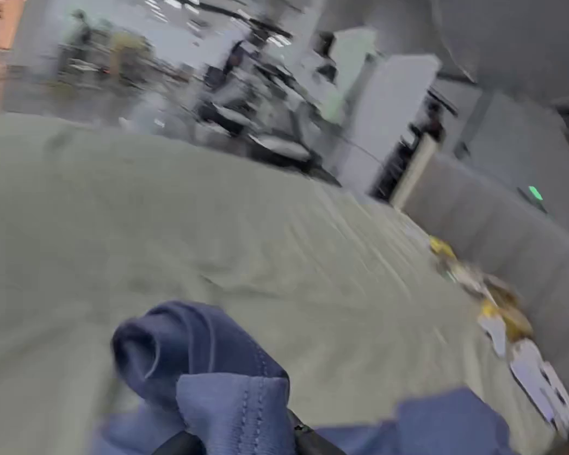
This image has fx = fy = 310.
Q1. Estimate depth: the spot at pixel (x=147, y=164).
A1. about 71.3 cm

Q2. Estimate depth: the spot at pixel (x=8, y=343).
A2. about 18.8 cm

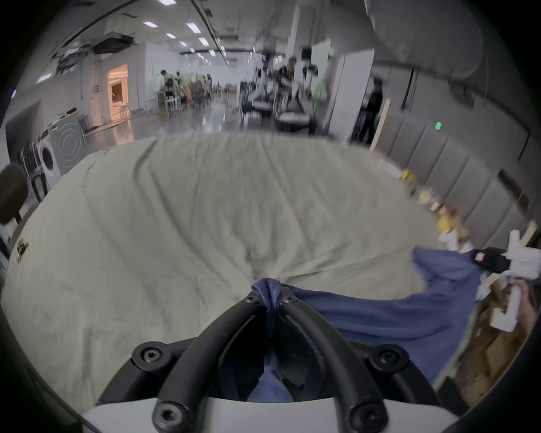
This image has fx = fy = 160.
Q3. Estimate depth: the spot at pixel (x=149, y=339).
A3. about 13.5 cm

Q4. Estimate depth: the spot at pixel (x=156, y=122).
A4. about 302.4 cm

